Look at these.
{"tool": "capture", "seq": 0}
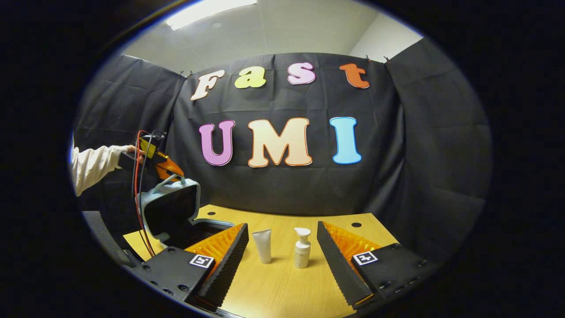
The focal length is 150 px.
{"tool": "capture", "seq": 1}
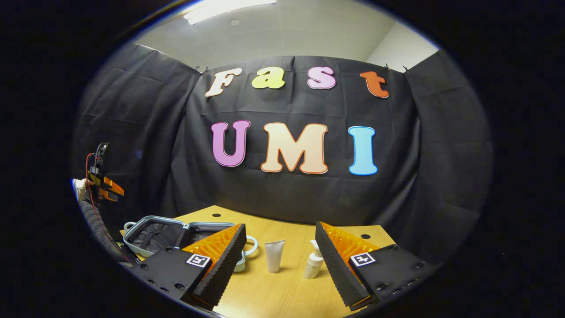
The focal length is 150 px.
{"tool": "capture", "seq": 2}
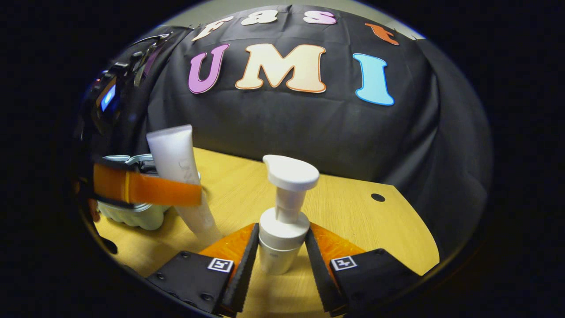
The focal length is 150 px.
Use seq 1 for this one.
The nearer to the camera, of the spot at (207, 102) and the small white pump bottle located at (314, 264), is the small white pump bottle located at (314, 264).
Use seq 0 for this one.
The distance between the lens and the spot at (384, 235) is 0.450 meters.
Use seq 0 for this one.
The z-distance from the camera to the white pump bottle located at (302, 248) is 0.328 meters.
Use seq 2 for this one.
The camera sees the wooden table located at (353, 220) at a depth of 0.281 meters.
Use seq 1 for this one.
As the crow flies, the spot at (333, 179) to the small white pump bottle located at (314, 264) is 0.523 meters.
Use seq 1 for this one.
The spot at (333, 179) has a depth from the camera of 0.723 meters.
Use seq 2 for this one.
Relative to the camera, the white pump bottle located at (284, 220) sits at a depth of 0.109 meters.
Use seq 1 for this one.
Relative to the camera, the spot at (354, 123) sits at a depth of 0.741 meters.
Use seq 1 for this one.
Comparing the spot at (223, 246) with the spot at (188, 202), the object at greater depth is the spot at (188, 202).
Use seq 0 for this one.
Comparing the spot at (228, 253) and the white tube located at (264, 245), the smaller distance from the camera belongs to the spot at (228, 253).
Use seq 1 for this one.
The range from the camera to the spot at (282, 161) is 0.783 meters.
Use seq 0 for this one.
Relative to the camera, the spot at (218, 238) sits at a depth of 0.103 meters.
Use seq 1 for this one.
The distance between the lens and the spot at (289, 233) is 0.653 meters.
